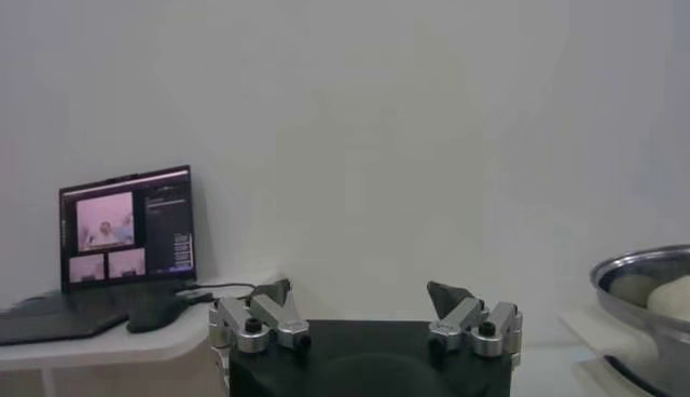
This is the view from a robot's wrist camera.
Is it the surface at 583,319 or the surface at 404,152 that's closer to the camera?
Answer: the surface at 583,319
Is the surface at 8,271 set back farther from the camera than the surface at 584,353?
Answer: yes
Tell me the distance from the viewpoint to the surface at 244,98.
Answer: 30.3 inches
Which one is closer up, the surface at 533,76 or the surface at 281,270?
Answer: the surface at 533,76
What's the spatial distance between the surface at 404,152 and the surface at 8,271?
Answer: 41.4 inches
